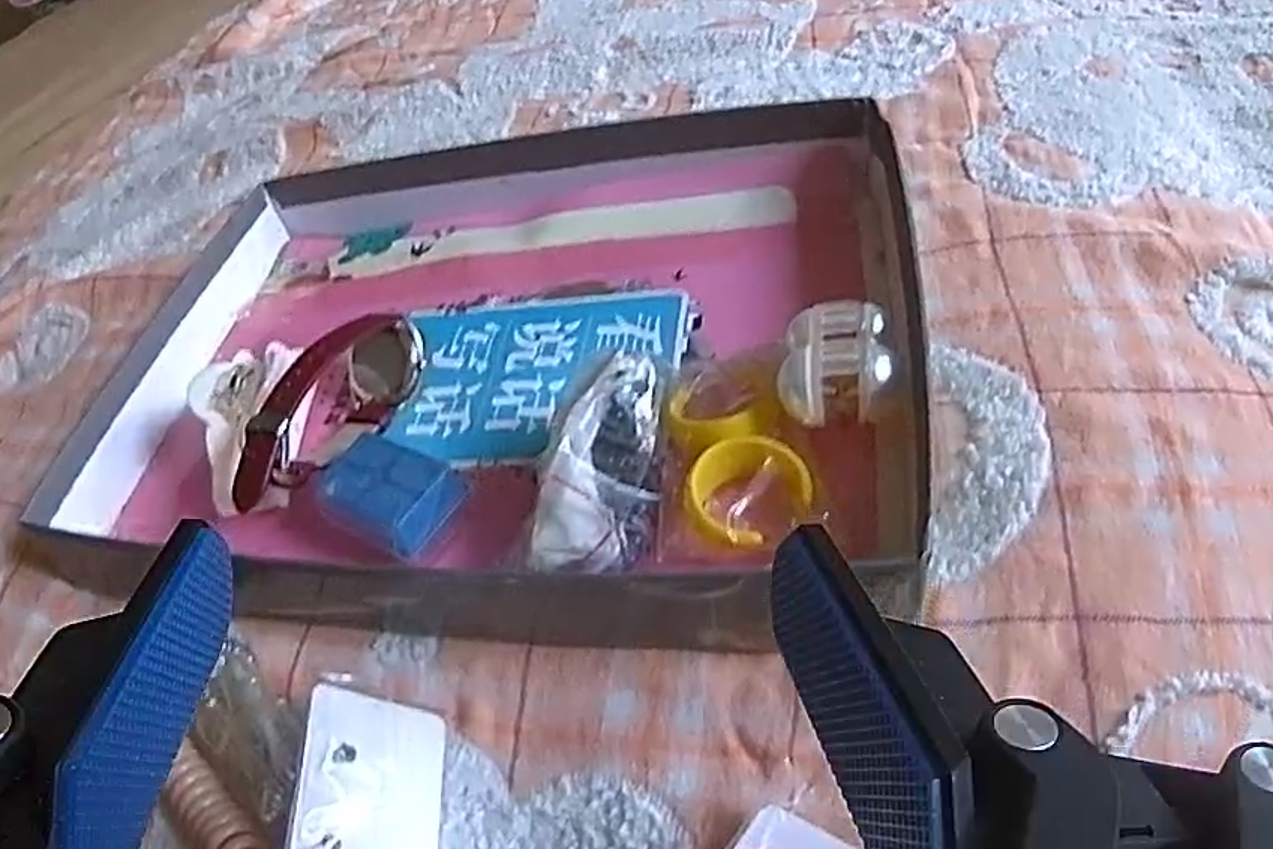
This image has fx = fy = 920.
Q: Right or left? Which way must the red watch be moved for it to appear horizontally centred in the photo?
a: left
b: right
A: b
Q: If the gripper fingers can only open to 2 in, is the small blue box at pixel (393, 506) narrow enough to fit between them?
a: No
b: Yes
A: b
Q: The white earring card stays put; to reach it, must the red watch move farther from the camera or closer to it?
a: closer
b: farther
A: a
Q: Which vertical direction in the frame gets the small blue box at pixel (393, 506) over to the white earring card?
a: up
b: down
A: b
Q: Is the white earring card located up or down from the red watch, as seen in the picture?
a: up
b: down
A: b
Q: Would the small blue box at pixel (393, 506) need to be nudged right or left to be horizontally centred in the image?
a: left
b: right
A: b
